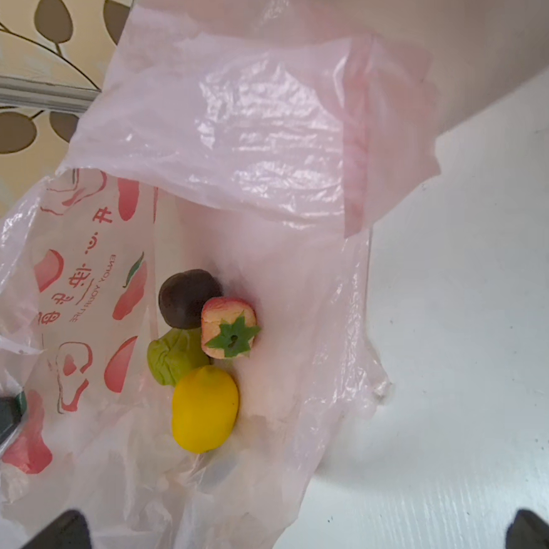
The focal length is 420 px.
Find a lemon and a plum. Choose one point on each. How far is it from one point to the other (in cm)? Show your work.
Lemon: pixel (205, 409), depth ≈ 39.3 cm
Plum: pixel (188, 298), depth ≈ 40.5 cm
Gap across the image ≈ 9.9 cm
Depth gap = 40.5 - 39.3 = 1.2 cm
Distance = √(gap across the image² + depth gap²) = √(9.9² + 1.2²) = 10.0 cm
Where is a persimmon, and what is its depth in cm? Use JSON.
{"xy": [230, 327], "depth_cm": 34.9}
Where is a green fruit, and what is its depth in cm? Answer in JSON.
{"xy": [170, 360], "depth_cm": 44.4}
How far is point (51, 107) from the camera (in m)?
0.814
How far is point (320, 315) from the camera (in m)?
0.290
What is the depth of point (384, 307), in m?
0.240
